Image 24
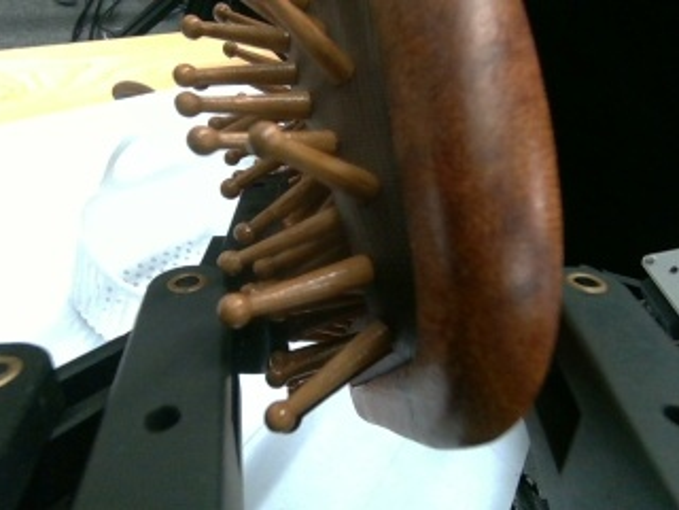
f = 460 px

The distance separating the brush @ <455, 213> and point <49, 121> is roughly 16 inches.
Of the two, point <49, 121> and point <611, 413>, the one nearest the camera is point <611, 413>.
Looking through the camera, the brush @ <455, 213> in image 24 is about 2 inches away.
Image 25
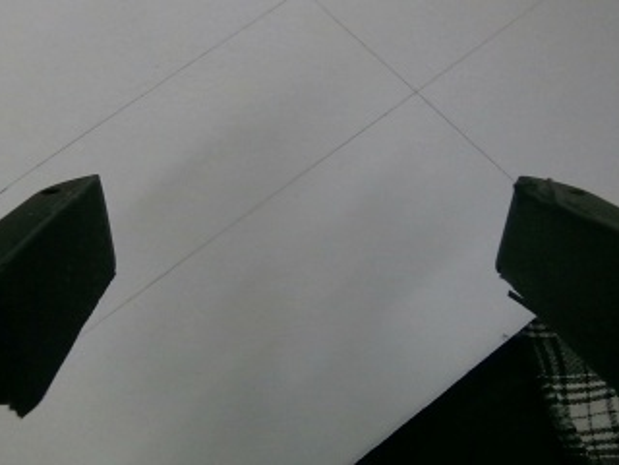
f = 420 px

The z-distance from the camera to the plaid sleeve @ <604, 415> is 6 inches.
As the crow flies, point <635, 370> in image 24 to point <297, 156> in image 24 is 2 inches.
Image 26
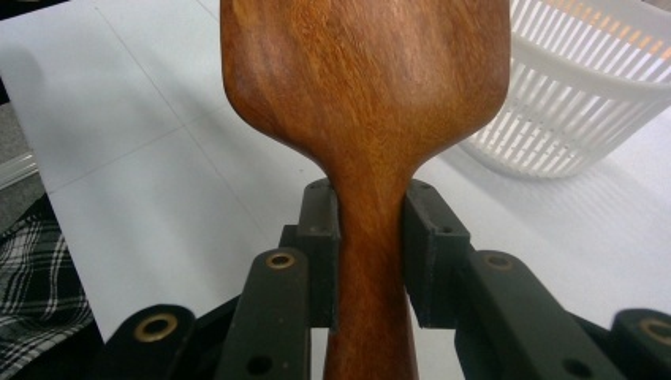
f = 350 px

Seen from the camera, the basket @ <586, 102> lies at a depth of 7 inches.
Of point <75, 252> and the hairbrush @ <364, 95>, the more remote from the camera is point <75, 252>.
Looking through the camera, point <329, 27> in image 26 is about 3 inches away.
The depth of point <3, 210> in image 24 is 12 inches.
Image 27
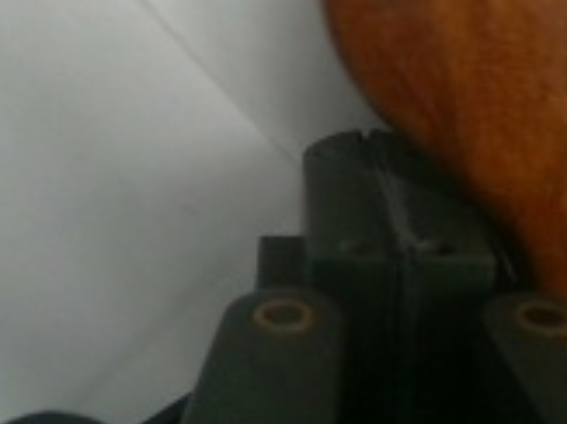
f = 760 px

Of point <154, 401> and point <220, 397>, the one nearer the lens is point <220, 397>.
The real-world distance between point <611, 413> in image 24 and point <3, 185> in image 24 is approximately 15 inches.
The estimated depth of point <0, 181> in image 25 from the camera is 8 inches.
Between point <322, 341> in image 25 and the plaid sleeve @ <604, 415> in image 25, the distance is 4 inches.
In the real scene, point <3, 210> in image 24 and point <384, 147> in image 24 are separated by 13 inches, point to point.
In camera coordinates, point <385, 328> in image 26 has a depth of 3 inches.
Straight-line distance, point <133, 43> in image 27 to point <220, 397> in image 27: 3 inches.
